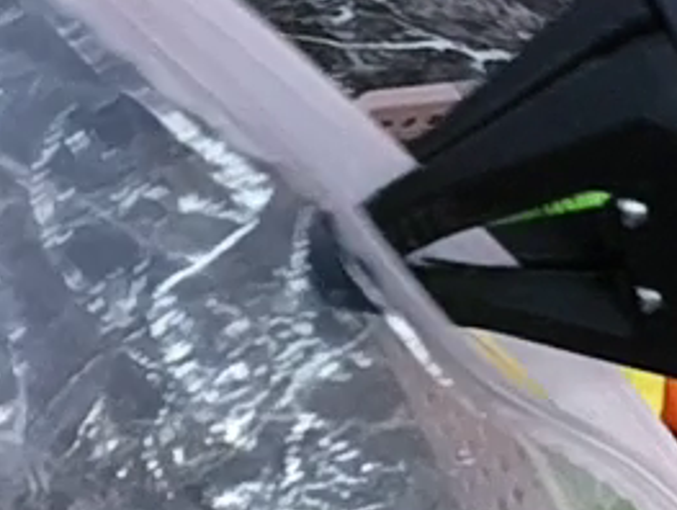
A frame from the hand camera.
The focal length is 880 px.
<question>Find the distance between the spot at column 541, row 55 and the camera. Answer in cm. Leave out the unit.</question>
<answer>14.4</answer>
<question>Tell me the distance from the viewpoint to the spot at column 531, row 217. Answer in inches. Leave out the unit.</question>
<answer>6.7</answer>
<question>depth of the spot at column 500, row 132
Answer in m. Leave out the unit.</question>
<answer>0.140</answer>
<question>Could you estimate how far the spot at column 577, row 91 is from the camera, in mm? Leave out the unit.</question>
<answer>131</answer>
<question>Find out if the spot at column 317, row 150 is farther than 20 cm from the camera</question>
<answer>no</answer>
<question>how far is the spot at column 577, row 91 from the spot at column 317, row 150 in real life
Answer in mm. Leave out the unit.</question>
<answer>46</answer>
